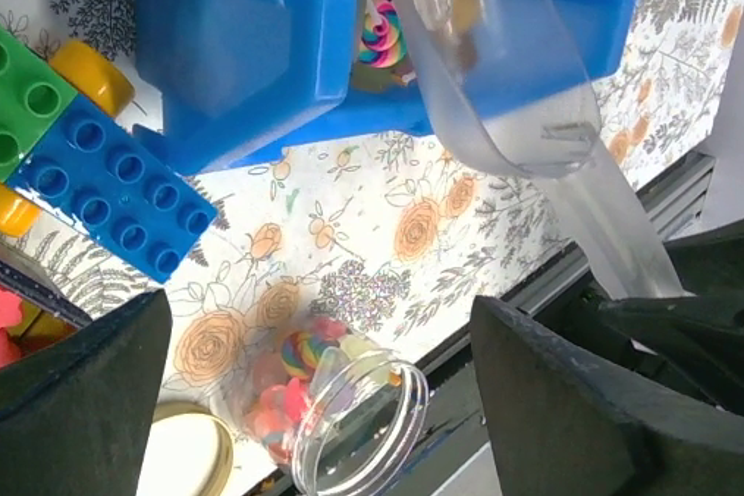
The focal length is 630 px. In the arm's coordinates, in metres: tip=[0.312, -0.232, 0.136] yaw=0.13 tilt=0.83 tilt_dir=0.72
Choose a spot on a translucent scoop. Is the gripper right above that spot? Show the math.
Translucent scoop: pixel (524, 91)
Spot straight below the gripper: (159, 212)
Gap right in the picture ≈ 0.106 m
Gap up in the picture ≈ 0.033 m
Picture right, in the arm's axes = (cos(yaw), sin(yaw)) = (cos(0.13), sin(0.13)) = (0.992, 0.130)
Picture up, in the arm's axes = (-sin(yaw), cos(yaw)) = (-0.130, 0.992)
Move = gap right × picture right + gap up × picture up = 0.106 × (0.992, 0.130) + 0.033 × (-0.130, 0.992) = (0.101, 0.047) m
Target = tip + move = (0.312, -0.232) + (0.101, 0.047) = (0.413, -0.185) m
Length of the move = √(0.101² + 0.047²) = 0.111 m
Lined up (within 0.02 m)? 0.111 ≥ 0.02, so no
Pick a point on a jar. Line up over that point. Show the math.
Jar: pixel (335, 395)
Spot straight below the gripper: (159, 212)
Gap right in the picture ≈ 0.079 m
Gap up in the picture ≈ -0.120 m
Picture right, in the arm's axes = (cos(yaw), sin(yaw)) = (cos(0.13), sin(0.13)) = (0.992, 0.130)
Picture up, in the arm's axes = (-sin(yaw), cos(yaw)) = (-0.130, 0.992)
Move = gap right × picture right + gap up × picture up = 0.079 × (0.992, 0.130) + (-0.120) × (-0.130, 0.992) = (0.094, -0.109) m
Target = tip + move = (0.312, -0.232) + (0.094, -0.109) = (0.406, -0.341) m
Length of the move = √(0.094² + (-0.109)²) = 0.144 m
Lined up before moving (within 0.02 m)? 0.144 ≥ 0.02, so no
